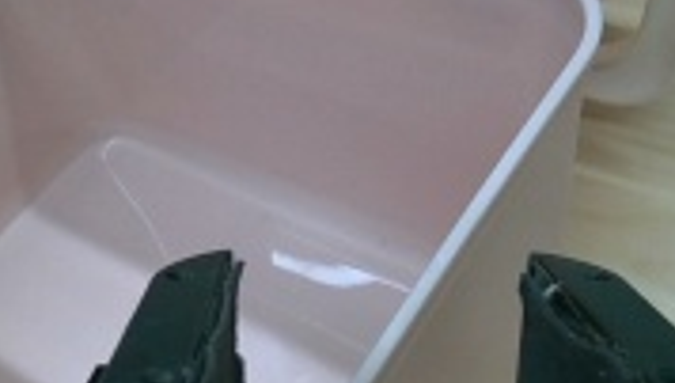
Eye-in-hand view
Q: Point 252,111 — depth (mm)? Number only.
A: 285
Q: Depth reading at point 483,373 (mm)? Number only.
A: 190
Q: Distance, point 176,365 to point 252,111 (mm)? Number only.
A: 216
Q: Does point 362,293 lie beyond 100 mm of the camera?
A: Yes
Q: ok so point 39,233 and point 176,365, which one is further away from the camera in this shot
A: point 39,233
Q: depth from camera for point 176,233
(Unit: mm) Number only.
A: 311
Q: What's the length of the vector from point 176,233 to point 483,373 (mm)? Number only.
A: 156
Q: please estimate depth for point 665,54
(Unit: mm) Number only.
A: 286
